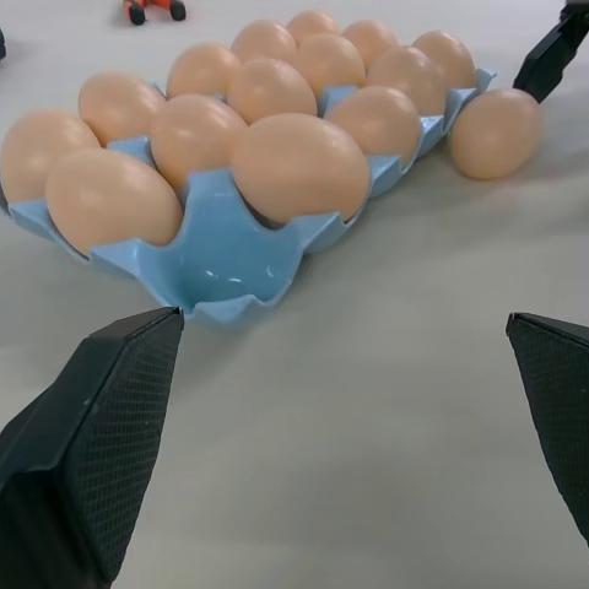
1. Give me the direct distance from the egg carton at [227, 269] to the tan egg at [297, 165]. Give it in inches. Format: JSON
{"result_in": 1.6}
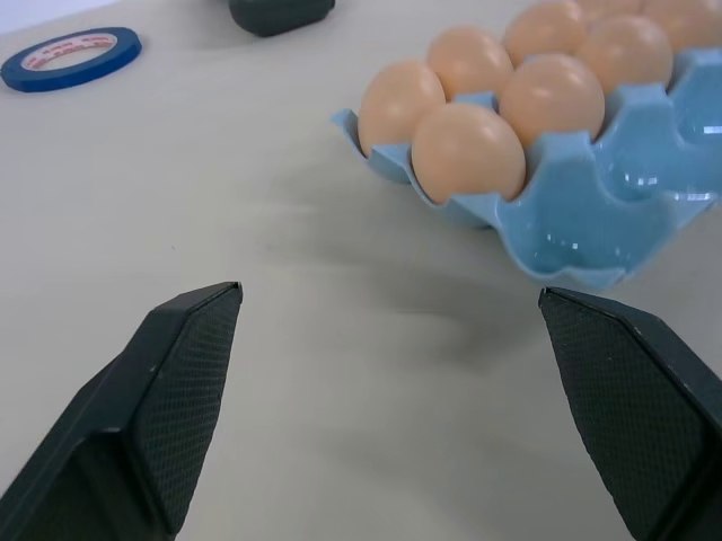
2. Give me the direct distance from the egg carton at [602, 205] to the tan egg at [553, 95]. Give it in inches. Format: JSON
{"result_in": 1.7}
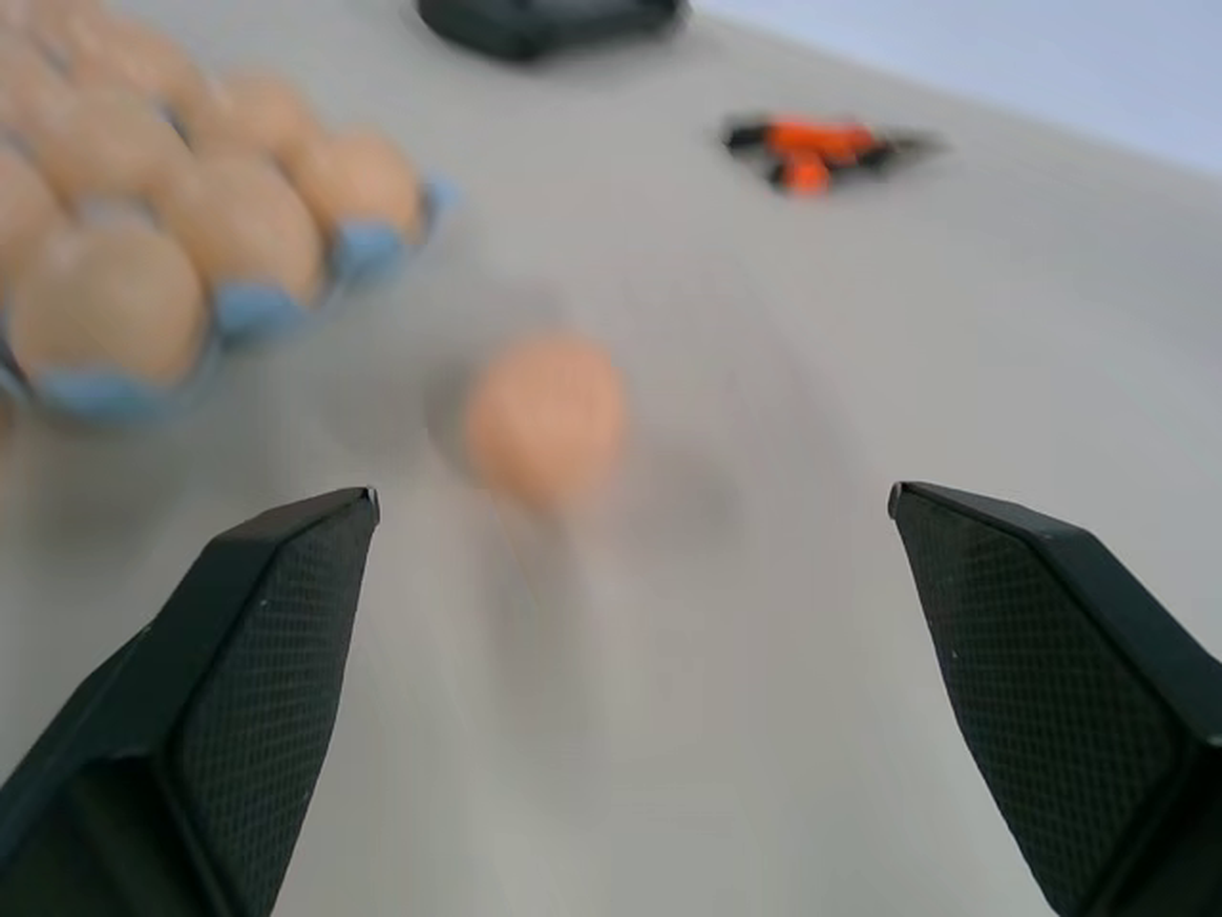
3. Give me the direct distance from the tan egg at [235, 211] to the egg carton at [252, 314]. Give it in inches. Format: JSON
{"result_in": 1.1}
